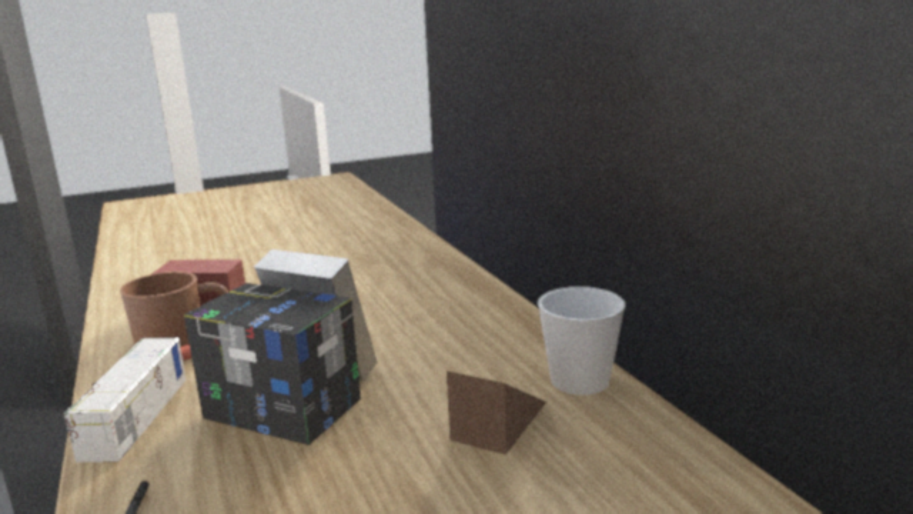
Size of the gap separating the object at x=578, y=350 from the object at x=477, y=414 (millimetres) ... 24 mm
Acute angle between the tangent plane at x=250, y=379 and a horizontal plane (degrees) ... 90°
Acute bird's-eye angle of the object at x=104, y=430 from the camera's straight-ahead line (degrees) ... 4°
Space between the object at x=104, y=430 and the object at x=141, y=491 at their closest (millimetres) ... 55 mm
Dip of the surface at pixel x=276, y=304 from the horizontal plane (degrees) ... 0°
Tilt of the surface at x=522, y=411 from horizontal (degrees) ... 90°
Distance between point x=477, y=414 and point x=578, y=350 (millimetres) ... 123 mm
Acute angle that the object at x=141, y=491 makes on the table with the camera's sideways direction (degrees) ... 85°
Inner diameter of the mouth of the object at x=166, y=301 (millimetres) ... 76 mm
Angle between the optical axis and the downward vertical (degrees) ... 71°
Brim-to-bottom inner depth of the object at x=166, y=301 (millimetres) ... 64 mm
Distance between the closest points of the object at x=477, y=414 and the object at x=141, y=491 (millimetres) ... 243 mm
